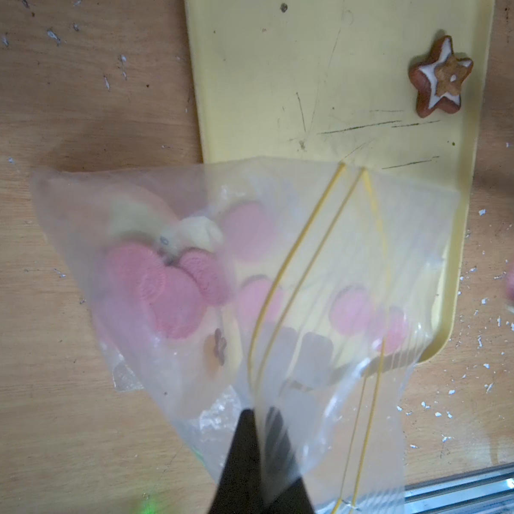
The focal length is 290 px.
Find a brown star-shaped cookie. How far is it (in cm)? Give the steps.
Position in the image: (438, 76)
Opposite edges: (419, 62), (461, 100)
Size in pixels = sqrt((461 - 419)**2 + (100 - 62)**2) = 57 px
True size ~ 4.6 cm
Depth = focal length * true size / size in pixels = 290 * 4.6 / 57 = 23.4 cm
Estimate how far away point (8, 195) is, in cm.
17.9
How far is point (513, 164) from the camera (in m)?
0.270
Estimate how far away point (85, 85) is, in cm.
17.4
